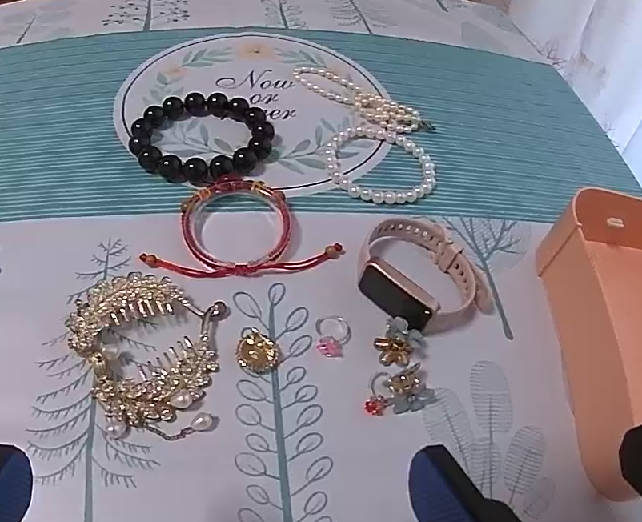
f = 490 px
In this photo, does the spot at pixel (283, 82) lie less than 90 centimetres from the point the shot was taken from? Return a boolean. True
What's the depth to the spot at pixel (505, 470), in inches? 8.3 inches
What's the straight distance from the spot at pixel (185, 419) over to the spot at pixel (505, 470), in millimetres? 154 millimetres
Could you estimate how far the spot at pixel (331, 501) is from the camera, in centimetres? 19.1 centimetres
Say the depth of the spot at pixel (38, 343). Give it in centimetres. 20.8 centimetres
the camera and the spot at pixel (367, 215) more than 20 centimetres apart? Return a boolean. True
